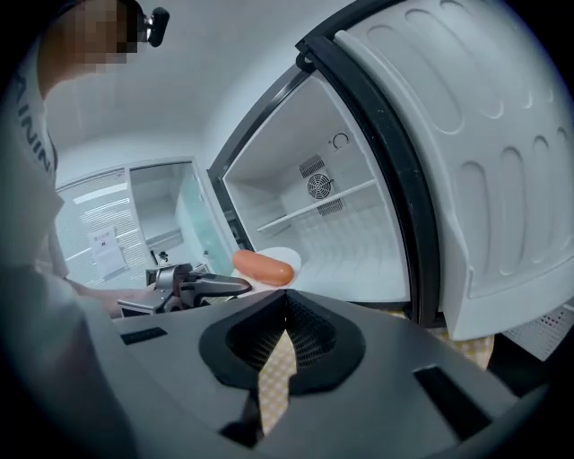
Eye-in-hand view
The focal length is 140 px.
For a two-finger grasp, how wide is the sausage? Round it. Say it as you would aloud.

Four centimetres.

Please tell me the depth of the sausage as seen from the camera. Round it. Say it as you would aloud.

Eighteen centimetres.

